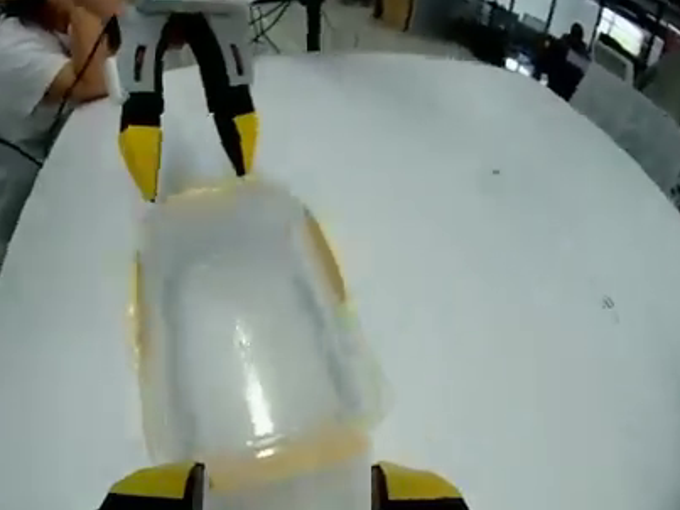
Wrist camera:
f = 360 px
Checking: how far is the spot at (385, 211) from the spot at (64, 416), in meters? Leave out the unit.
0.326
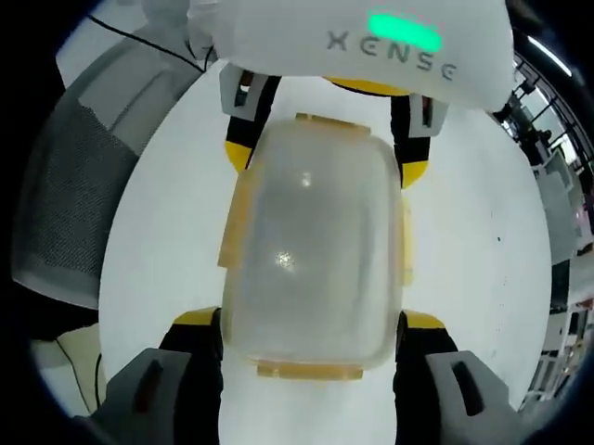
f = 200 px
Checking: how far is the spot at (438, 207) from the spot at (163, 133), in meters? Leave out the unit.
0.398
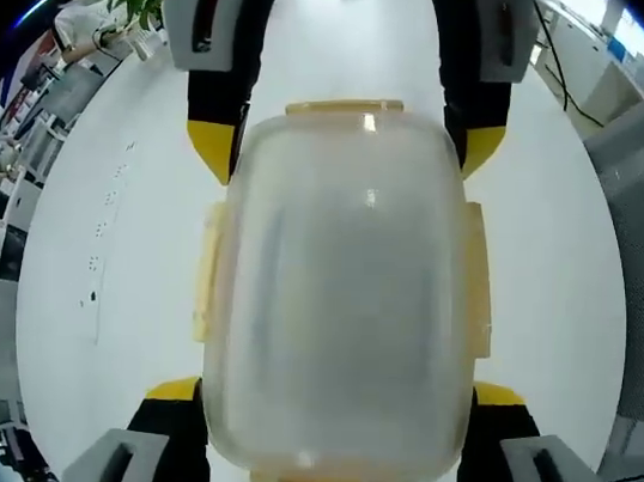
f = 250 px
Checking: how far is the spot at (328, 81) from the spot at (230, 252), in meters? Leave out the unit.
0.228
